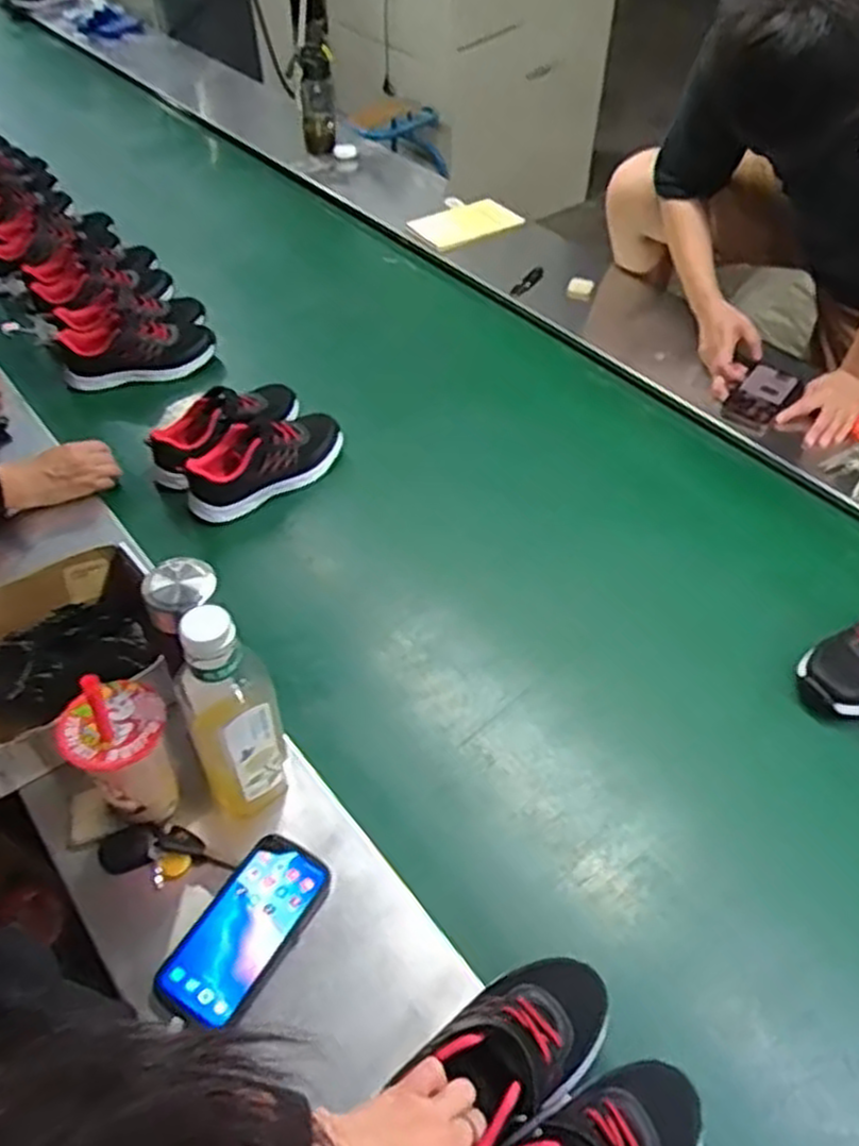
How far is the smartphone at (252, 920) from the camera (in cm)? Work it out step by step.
Edge pixels: (306, 850), (180, 1019)
Physical size parallel to the image plane ≈ 18.6 cm
Apparent size = √((306 − 180)² + (1019 − 850)²) = 211 px
Focal length ≈ 810 px
Depth = focal length × physical size ÷ apparent size = 810 × 18.6 ÷ 211 = 71.4 cm
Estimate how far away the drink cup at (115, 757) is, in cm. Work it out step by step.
Edge pixels: (132, 679), (133, 821)
Physical size parallel to the image plane ≈ 12.8 cm
Apparent size = √((133 − 132)² + (821 − 679)²) = 142 px
Depth = focal length × physical size ÷ apparent size = 810 × 12.8 ÷ 142 = 73.0 cm
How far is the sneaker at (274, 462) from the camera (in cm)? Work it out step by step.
Edge pixels: (186, 498), (339, 425)
Physical size parallel to the image plane ≈ 23.5 cm
Apparent size = √((339 − 186)² + (498 − 425)²) = 170 px
Depth = focal length × physical size ÷ apparent size = 810 × 23.5 ÷ 170 = 112.0 cm
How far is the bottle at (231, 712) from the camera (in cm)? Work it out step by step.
Edge pixels: (197, 607), (261, 811)
Physical size parallel to the image plane ≈ 19.4 cm
Apparent size = √((261 − 197)² + (811 − 607)²) = 214 px
Depth = focal length × physical size ÷ apparent size = 810 × 19.4 ÷ 214 = 73.4 cm
